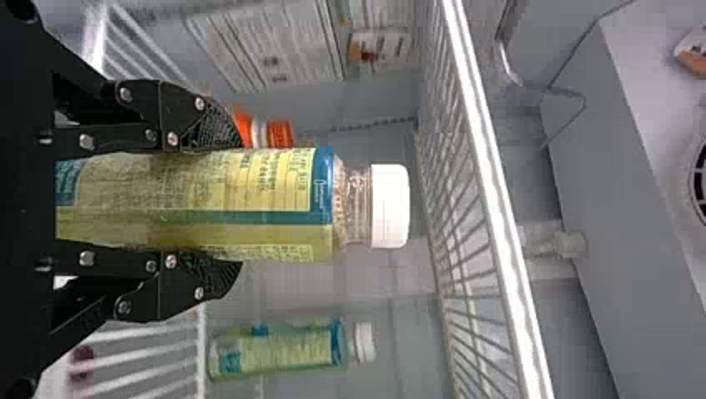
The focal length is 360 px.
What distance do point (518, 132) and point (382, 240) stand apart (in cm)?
49.2

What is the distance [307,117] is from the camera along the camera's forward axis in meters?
0.550

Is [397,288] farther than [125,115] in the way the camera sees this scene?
Yes

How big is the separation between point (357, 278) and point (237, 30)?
36.2 cm

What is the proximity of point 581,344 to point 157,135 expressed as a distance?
574 millimetres

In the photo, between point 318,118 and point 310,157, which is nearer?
point 310,157

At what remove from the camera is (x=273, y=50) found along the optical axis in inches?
15.84

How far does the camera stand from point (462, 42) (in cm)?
25.0

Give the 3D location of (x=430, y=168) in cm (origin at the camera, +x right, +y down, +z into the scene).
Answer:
(10.1, -4.1, 50.9)

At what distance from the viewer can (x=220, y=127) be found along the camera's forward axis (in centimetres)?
16.8

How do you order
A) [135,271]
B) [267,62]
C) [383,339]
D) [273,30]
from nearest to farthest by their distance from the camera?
[135,271] → [273,30] → [267,62] → [383,339]

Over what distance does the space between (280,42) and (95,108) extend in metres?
0.309

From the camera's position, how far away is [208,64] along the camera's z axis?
413 mm

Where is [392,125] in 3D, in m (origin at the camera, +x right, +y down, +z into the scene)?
(0.055, -0.119, 0.595)

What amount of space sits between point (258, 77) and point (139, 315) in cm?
37.7

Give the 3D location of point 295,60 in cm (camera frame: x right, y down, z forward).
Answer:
(-7.4, -16.1, 42.2)

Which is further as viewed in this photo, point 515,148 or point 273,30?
point 515,148

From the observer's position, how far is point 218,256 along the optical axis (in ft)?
0.547

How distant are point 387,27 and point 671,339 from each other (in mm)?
428

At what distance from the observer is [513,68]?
1.575ft

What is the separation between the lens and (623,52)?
1.260 ft

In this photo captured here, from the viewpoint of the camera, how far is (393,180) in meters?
0.166

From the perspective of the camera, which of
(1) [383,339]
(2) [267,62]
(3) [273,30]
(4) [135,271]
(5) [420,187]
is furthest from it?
(5) [420,187]
